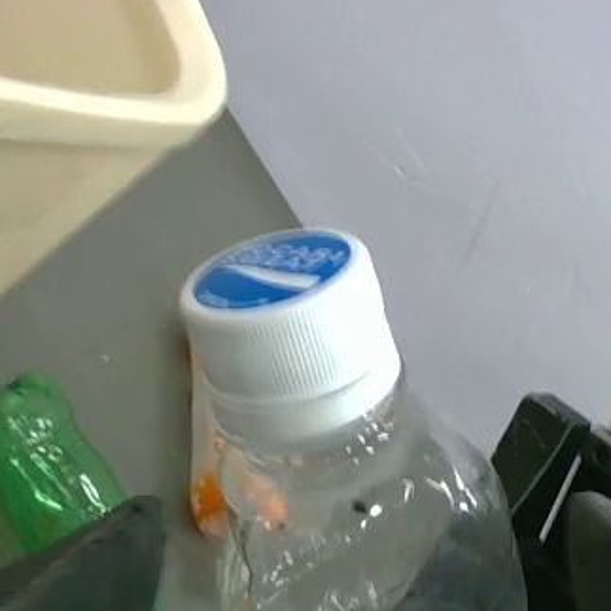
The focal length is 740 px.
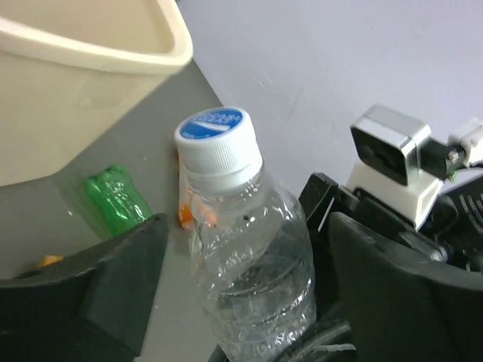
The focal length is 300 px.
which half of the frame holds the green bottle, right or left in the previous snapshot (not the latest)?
left

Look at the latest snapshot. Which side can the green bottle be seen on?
left

